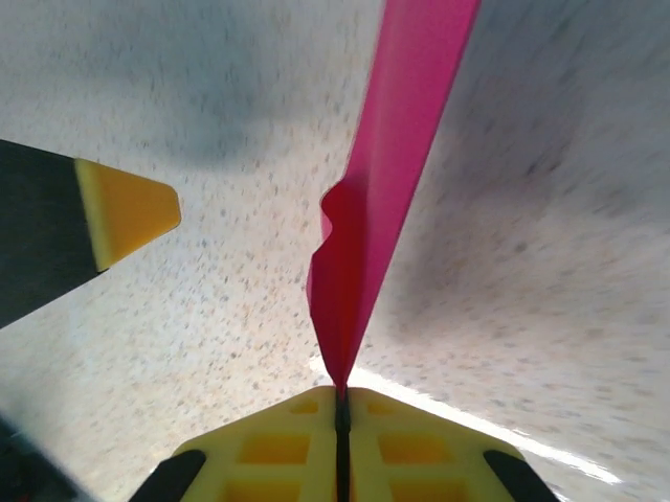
How far away does the spot at pixel (x=619, y=130) sit from the point where this was shot, in mm? A rough figure will do. Tell me briefly. Roughly 149 millimeters from the viewpoint.
The spot at pixel (x=633, y=251) to the spot at pixel (x=505, y=141), how far, in mm? A rough figure will do. Tell me briefly. About 64 millimeters, straight-line.
Is the spot at pixel (x=505, y=141) less than 100 millimeters out from the lens? nope
Next, the distance between the spot at pixel (x=50, y=248) and the spot at pixel (x=619, y=130). (in mm) A rough figure will do. Tell me briefly. It's about 195 millimeters.
Judging from the image, how far is the spot at pixel (x=63, y=305) from the spot at pixel (x=494, y=410), in mm? A rough figure will do. Tell me briefly. Around 375 millimeters, point to point.
In this picture, how far from the camera is the spot at pixel (x=633, y=251), in mm? A rough figure will do. Tell me briefly. The depth is 149 millimeters.
